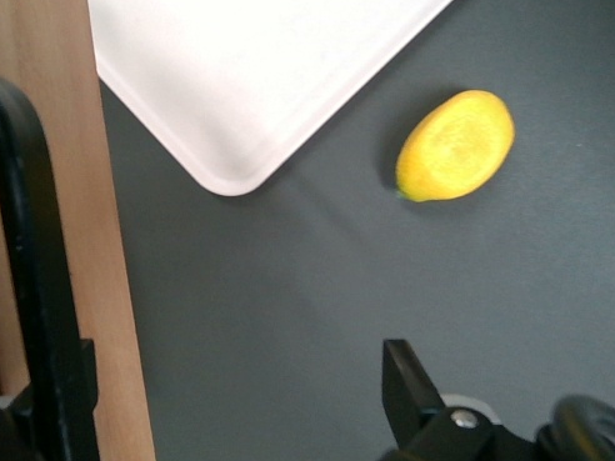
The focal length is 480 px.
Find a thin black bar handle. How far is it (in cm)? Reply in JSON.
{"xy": [5, 114], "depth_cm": 10.2}
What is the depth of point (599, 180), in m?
0.326
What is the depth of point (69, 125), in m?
0.184
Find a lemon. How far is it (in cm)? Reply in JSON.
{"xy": [461, 144], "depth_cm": 30.2}
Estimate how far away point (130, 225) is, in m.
0.395
